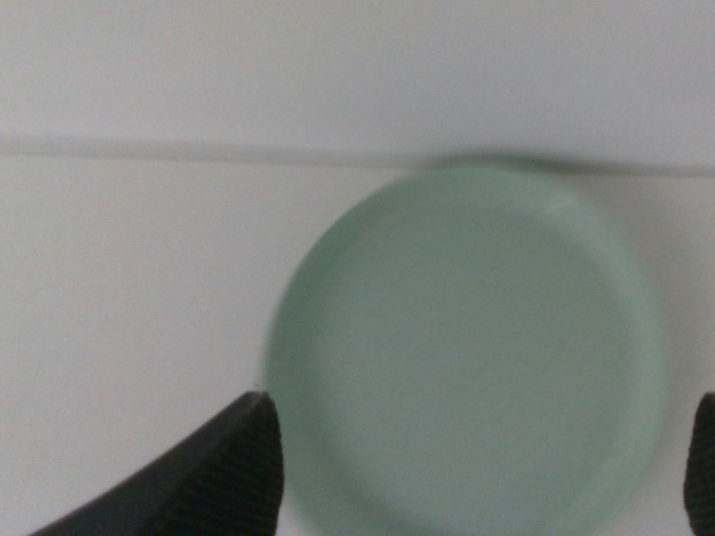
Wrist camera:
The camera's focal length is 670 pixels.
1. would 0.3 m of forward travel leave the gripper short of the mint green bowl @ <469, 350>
no
